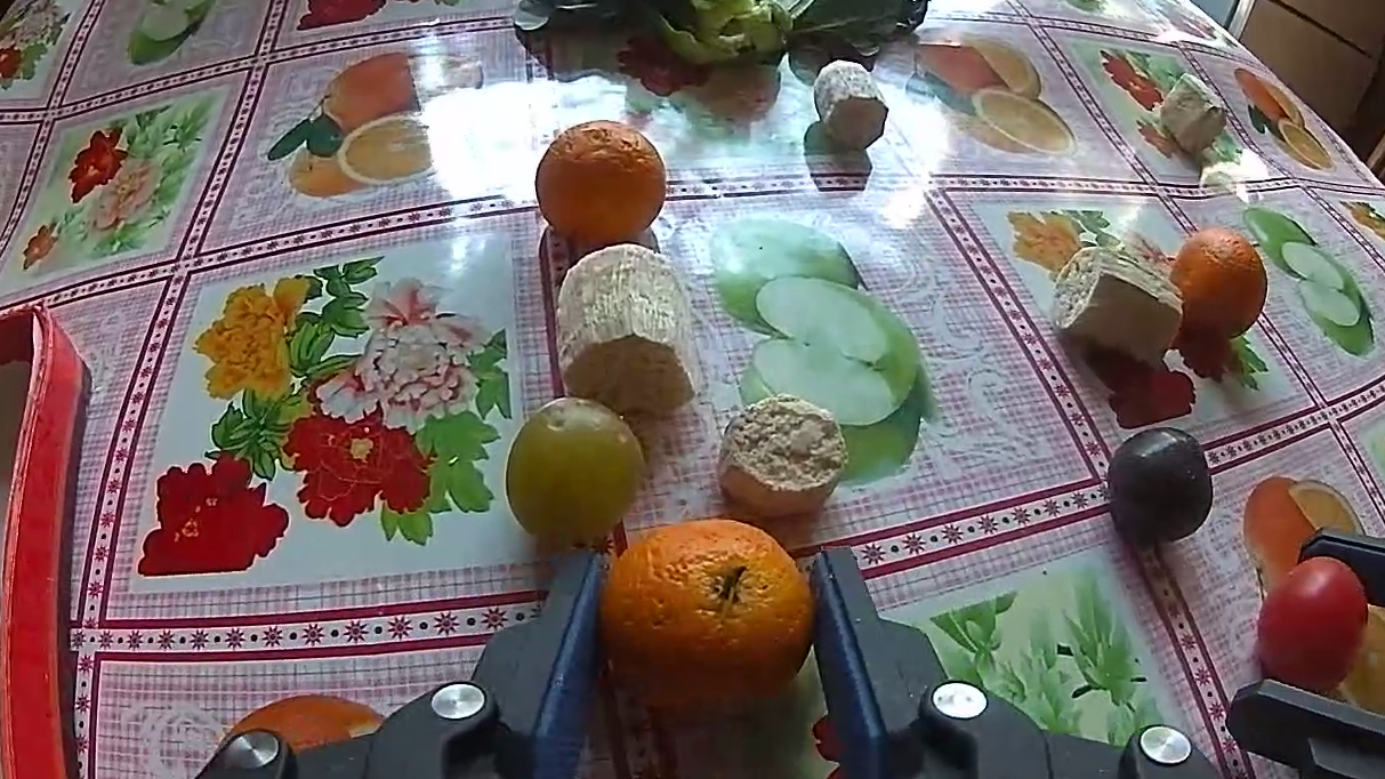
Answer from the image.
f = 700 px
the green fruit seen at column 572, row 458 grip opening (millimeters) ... 24
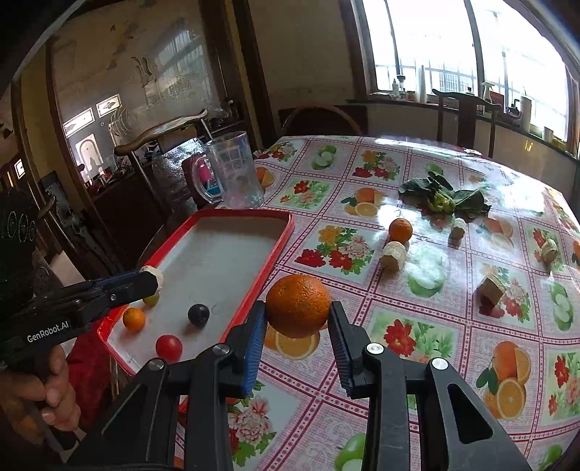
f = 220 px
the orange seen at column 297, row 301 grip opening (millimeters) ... 32
